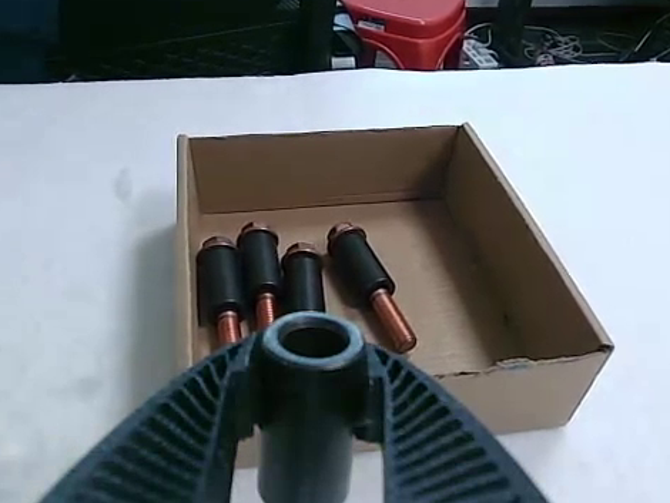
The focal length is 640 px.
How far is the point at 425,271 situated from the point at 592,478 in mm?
118

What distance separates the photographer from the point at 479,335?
29.1cm

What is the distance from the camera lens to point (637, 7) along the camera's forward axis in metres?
2.281

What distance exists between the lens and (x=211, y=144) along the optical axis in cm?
31.0

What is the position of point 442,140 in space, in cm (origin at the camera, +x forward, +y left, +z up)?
(33.4, -5.6, 5.8)

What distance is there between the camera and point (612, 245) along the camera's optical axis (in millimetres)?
350

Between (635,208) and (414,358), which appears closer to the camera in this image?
(414,358)

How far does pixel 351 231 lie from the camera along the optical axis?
1.014 feet

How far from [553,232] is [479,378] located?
0.158 metres

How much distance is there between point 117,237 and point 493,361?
0.635 feet

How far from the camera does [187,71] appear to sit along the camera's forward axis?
2.275 ft

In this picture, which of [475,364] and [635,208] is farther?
[635,208]

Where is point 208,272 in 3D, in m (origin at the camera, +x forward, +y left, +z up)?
(0.289, 0.057, -0.010)

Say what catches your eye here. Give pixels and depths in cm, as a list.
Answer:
- cardboard box (533, 389): 23.7 cm
- dark sleeve (305, 458): 12.9 cm

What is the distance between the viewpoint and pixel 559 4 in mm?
2223

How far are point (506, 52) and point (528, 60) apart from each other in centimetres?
7.6

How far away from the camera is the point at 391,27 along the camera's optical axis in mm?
1340

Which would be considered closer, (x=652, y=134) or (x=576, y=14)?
(x=652, y=134)
